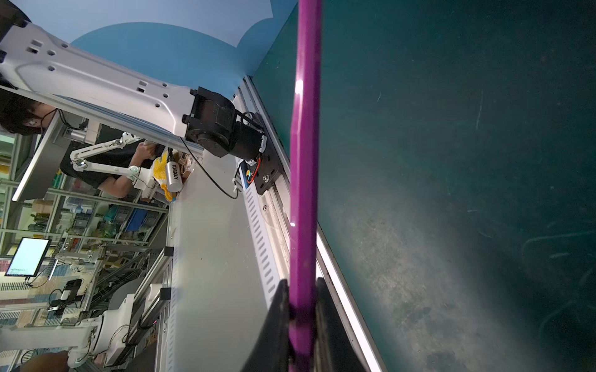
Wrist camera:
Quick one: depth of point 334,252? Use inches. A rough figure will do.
10 inches or so.
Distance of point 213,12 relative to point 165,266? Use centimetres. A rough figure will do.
Estimated: 69 centimetres.
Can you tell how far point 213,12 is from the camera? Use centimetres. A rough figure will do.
Looks like 49 centimetres.
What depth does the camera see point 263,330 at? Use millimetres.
It's about 69 millimetres away.
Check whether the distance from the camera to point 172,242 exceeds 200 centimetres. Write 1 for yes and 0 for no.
0
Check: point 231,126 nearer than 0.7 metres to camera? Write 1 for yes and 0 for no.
1
